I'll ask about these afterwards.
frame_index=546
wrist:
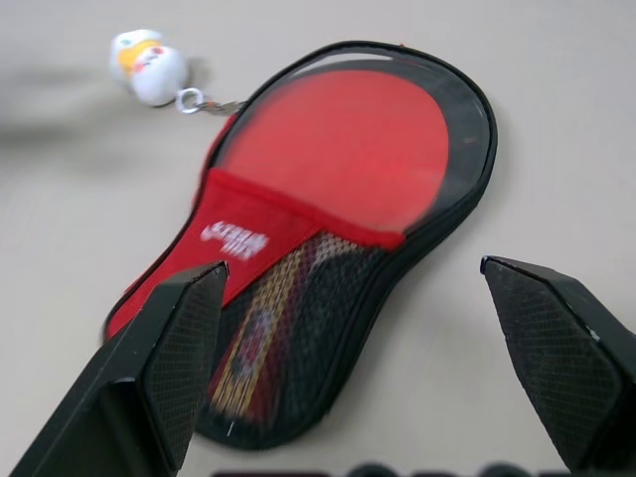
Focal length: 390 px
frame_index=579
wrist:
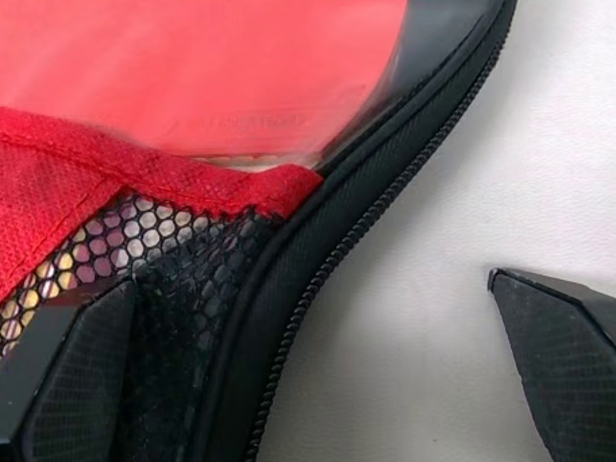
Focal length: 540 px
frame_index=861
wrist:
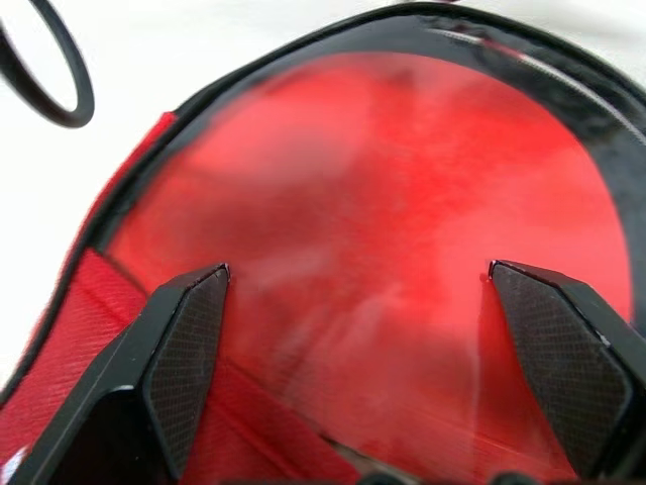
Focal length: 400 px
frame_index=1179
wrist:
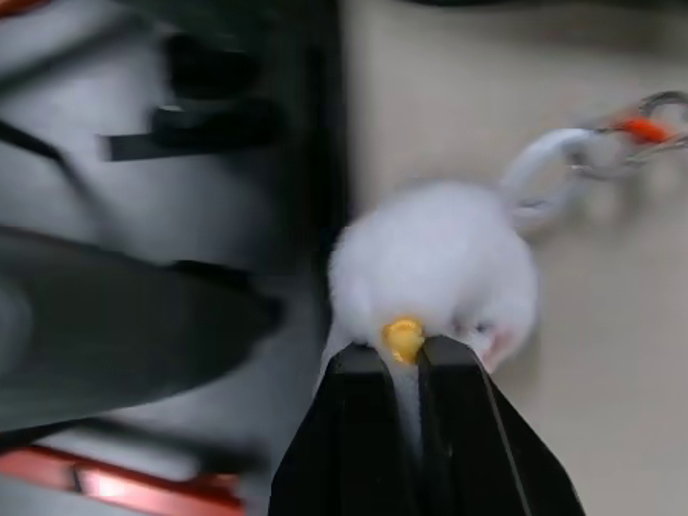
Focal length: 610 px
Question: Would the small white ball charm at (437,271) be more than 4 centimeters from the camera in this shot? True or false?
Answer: true

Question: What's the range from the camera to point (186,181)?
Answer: 87.5 centimeters

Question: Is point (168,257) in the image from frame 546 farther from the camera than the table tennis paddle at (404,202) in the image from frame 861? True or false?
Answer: true

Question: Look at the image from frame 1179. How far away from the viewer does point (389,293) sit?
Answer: 9.2 centimeters

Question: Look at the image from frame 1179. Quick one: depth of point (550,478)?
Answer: 6.7 centimeters

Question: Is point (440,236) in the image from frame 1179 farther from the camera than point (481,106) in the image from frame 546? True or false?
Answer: false

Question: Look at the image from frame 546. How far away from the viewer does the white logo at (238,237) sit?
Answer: 20.5 centimeters

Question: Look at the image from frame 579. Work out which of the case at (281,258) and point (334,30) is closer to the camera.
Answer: the case at (281,258)

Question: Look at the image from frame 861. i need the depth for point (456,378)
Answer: 9.5 centimeters

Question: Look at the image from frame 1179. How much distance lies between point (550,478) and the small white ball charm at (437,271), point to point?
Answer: 3.6 centimeters

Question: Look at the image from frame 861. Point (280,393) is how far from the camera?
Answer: 9.2 centimeters

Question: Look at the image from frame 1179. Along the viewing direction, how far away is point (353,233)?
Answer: 10.1 centimeters

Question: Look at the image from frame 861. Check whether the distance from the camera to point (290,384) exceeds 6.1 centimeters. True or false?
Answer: true

